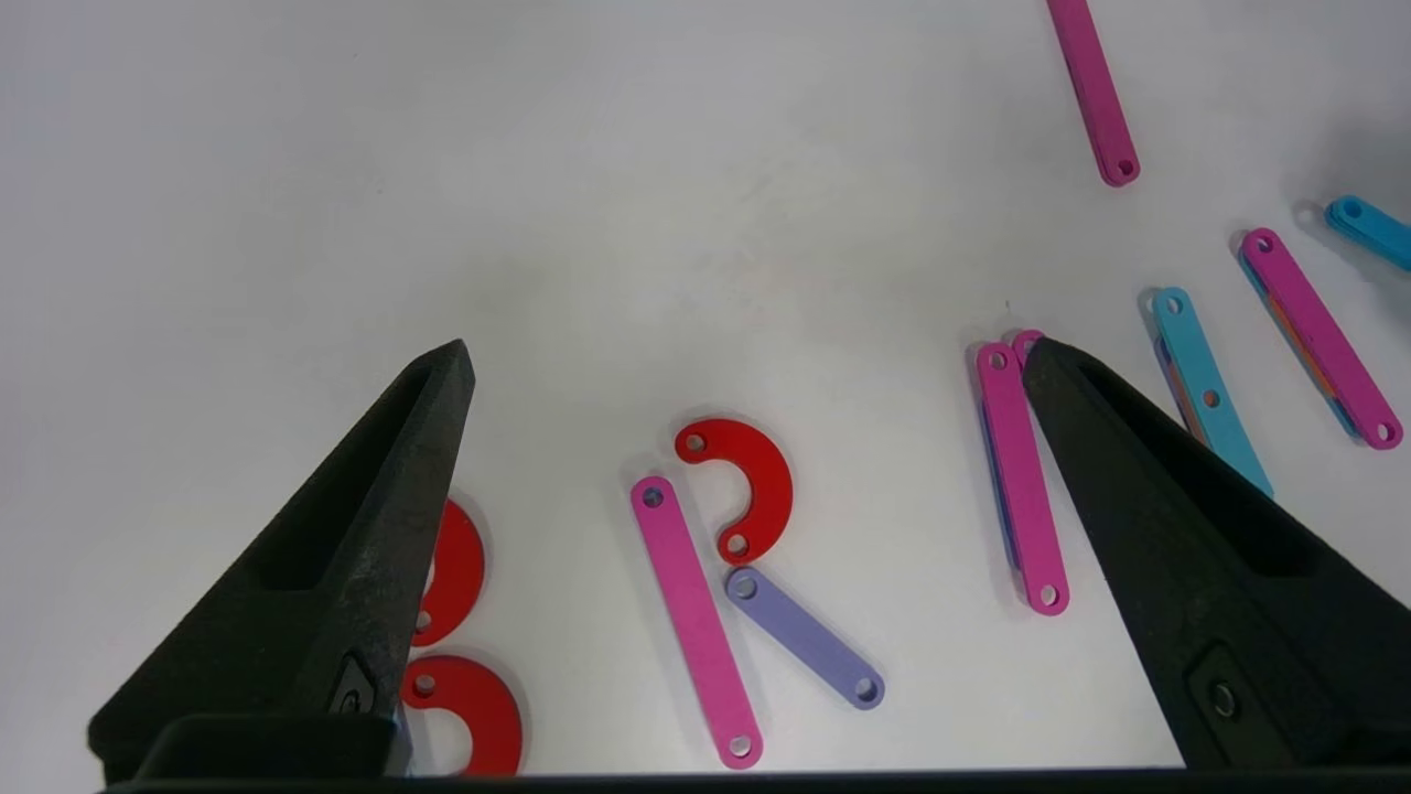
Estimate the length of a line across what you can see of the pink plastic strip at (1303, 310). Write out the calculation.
Actual size ≈ 13.0 cm
Endpoints: (1251, 231), (1392, 447)
Apparent size = √((1392 − 1251)² + (447 − 231)²) = 258 px
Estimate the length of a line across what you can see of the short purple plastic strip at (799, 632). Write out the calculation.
Actual size ≈ 8.9 cm
Endpoints: (731, 574), (880, 701)
Apparent size = √((880 − 731)² + (701 − 574)²) = 196 px
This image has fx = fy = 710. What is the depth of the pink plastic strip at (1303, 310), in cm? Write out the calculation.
Distance from the camera = focal length × actual size / apparent size = 710 × 13.0 / 258 = 35.8 cm
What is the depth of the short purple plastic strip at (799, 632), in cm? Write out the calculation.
Distance from the camera = focal length × actual size / apparent size = 710 × 8.9 / 196 = 32.2 cm
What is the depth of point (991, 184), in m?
0.374
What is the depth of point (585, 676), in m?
0.313
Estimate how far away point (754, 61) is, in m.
0.374
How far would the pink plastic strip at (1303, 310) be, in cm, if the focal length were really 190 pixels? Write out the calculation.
Distance from the camera = focal length × actual size / apparent size = 190 × 13.0 / 258 = 9.6 cm
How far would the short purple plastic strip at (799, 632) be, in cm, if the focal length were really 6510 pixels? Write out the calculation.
Distance from the camera = focal length × actual size / apparent size = 6510 × 8.9 / 196 = 295.6 cm
